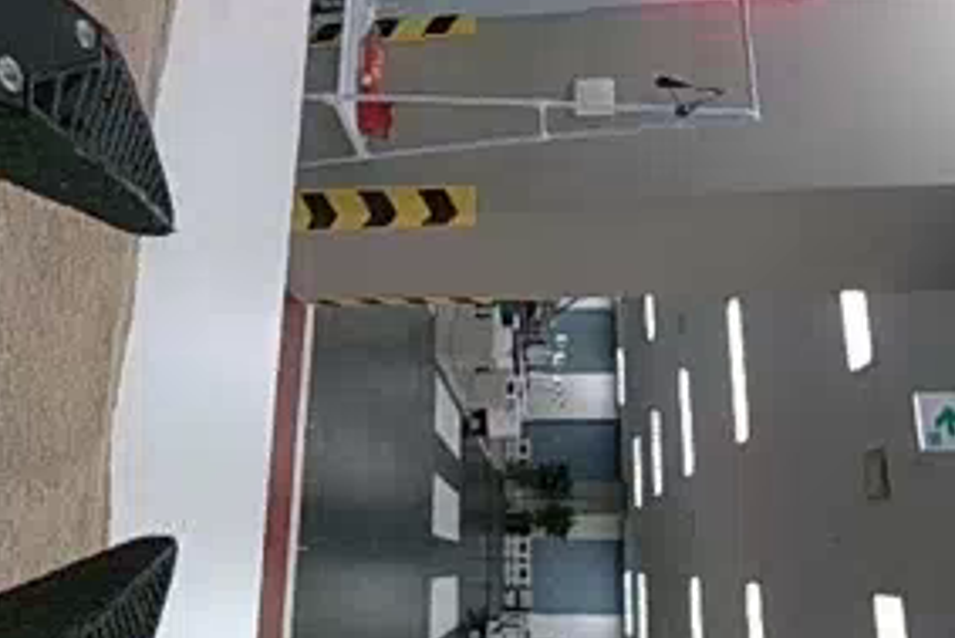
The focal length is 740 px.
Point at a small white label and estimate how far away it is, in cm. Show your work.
Pixel: (953, 430)
Opposite edges: (951, 393), (951, 450)
Size in pixels = 450 - 393 = 57 px
Real size ≈ 21.8 cm
Distance = focal length * real size / size in pixels = 740 * 21.8 / 57 = 283.0 cm
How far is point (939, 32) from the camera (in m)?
2.124
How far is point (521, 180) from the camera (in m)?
2.211
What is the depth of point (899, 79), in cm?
210.8
